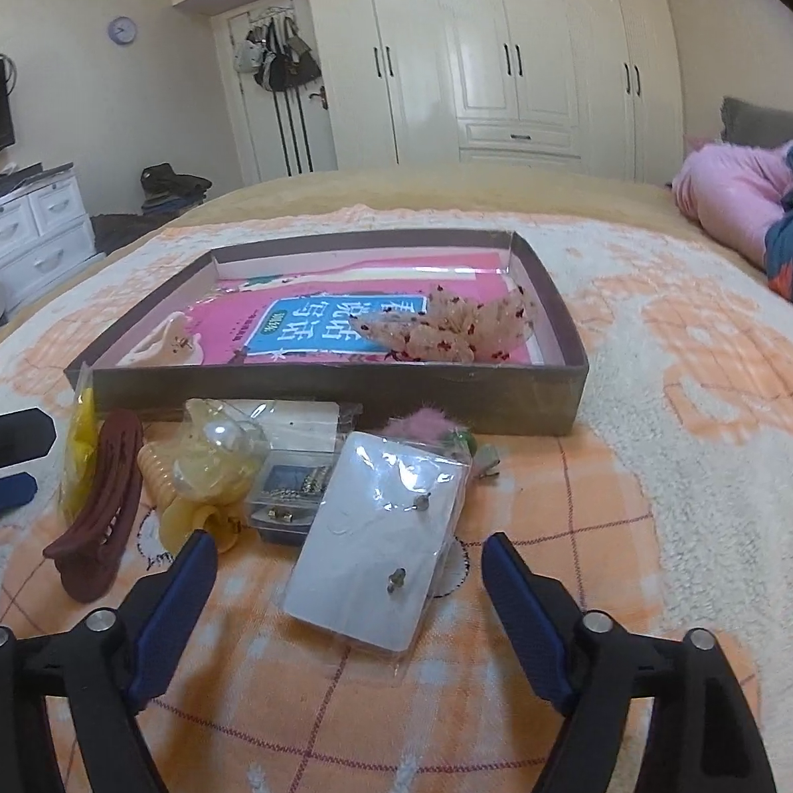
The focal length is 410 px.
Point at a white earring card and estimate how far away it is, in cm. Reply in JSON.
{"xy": [384, 525], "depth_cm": 12.1}
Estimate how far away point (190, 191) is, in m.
1.932
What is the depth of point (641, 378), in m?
0.191
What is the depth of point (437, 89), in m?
1.799
